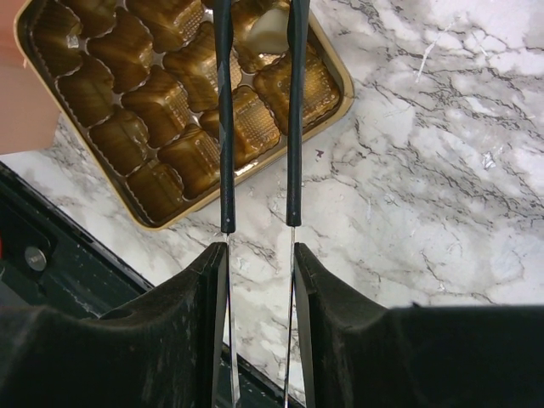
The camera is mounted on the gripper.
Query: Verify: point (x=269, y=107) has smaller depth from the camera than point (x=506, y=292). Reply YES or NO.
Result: YES
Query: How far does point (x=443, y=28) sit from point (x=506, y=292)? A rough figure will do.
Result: 19 cm
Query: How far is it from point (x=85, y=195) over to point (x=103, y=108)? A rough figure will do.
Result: 12 cm
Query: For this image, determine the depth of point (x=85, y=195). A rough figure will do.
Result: 33 cm
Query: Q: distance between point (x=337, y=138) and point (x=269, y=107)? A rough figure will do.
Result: 6 cm
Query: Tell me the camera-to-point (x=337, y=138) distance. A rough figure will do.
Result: 25 cm
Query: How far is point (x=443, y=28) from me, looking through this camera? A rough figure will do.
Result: 21 cm
